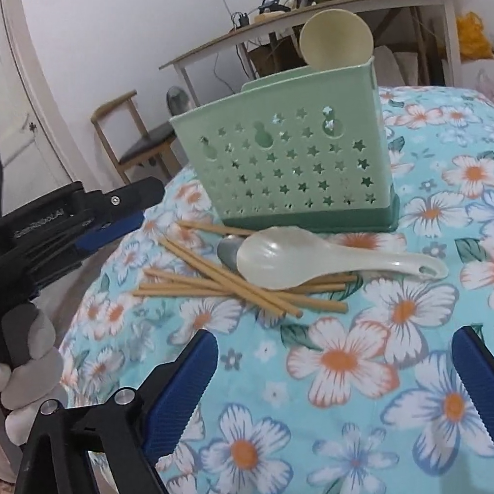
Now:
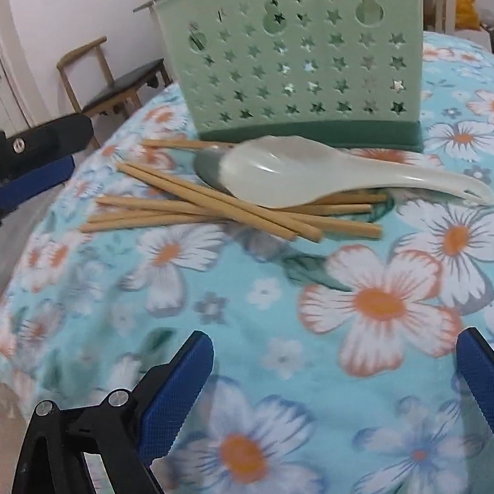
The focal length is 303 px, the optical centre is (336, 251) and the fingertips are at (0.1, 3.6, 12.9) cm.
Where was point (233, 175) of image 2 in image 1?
[245, 262]
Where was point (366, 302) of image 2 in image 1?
[329, 359]
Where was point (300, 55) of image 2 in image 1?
[287, 163]
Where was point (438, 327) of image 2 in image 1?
[378, 378]
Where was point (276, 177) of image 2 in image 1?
[277, 263]
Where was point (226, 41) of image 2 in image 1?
[231, 152]
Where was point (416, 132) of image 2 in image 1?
[389, 214]
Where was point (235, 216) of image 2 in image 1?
[245, 296]
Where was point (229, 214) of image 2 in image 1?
[241, 294]
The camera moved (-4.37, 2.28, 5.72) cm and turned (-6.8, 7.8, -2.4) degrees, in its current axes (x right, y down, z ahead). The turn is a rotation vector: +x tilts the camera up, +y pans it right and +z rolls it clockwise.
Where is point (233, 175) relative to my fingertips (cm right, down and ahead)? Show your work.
Same point in image 1: (245, 262)
Lens distortion: too large to triangulate
Depth by eye ≈ 16.6 cm
Right of the camera ≈ -6.0 cm
Down from the camera ≈ -4.4 cm
From the fingertips = (right, down, depth) − fingertips = (-6.0, -4.4, 16.6) − (0.1, 3.6, 12.9) = (-6.1, -8.0, 3.7) cm
Would closing now pinch that exact spot? no
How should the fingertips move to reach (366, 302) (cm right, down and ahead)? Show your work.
Same point in image 1: (329, 359)
Lens distortion: small
With the camera's turn undone = (329, 359) rotated by (6.8, -7.8, 2.4) degrees = (285, 320)
Disparity in x = 285 − 366 = -81 px
Pixels from centre = 285 − 336 = -51 px
Depth = (focal length × move right − pixels from centre × move ahead) ÷ disparity = (303 × (-4.37) − (-51) × 5.72) ÷ (-81) = (-1324.11 − (-291.72)) ÷ (-81) = -1032.39 ÷ (-81) = 12.7 cm
Right of the camera = (x − centre x) × depth ÷ focal length = (366 − 336) × 12.7 ÷ 303 = 1.3 cm
Down from the camera = (y − centre y) × depth ÷ focal length = (302 − 251) × 12.7 ÷ 303 = 2.1 cm
From the fingertips = (right, down, depth) − fingertips = (1.3, 2.1, 12.7) − (0.1, 3.6, 12.9) = (1.2, -1.5, -0.2) cm
Would closing now pinch that exact spot? maybe
